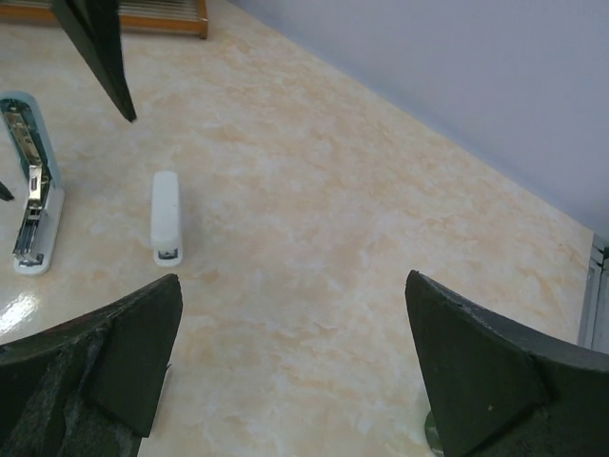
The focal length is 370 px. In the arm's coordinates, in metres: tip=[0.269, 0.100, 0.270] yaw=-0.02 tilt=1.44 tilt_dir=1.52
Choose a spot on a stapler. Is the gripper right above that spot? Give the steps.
Stapler: at (22, 116)
Where the gripper would land: (233, 389)
Gap right in the image ≈ -0.221 m
Gap up in the image ≈ 0.204 m
Image right, in the arm's axes = (cos(yaw), sin(yaw)) = (cos(-0.02), sin(-0.02)) = (1.000, -0.020)
Image up, in the arm's axes = (-sin(yaw), cos(yaw)) = (0.020, 1.000)
Move = gap right × image right + gap up × image up = -0.221 × (1.000, -0.020) + 0.204 × (0.020, 1.000) = (-0.217, 0.208) m
Target = tip + move = (0.269, 0.100) + (-0.217, 0.208) = (0.052, 0.308) m
Length of the move = √((-0.217)² + 0.208²) = 0.301 m
Lined up (within 0.02 m)? 0.301 ≥ 0.02, so no
